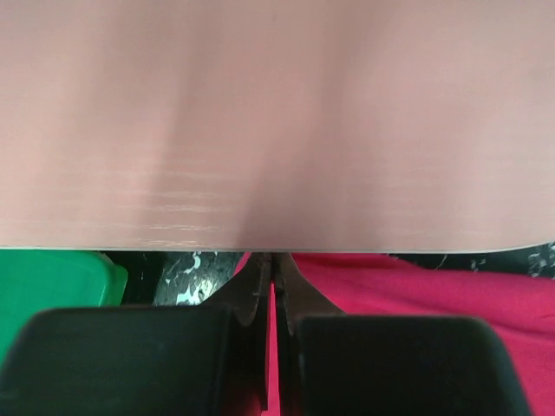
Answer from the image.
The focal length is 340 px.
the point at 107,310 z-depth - 35 mm
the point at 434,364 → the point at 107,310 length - 33 mm
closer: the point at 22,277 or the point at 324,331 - the point at 324,331
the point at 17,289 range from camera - 278 mm
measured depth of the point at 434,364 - 31 mm
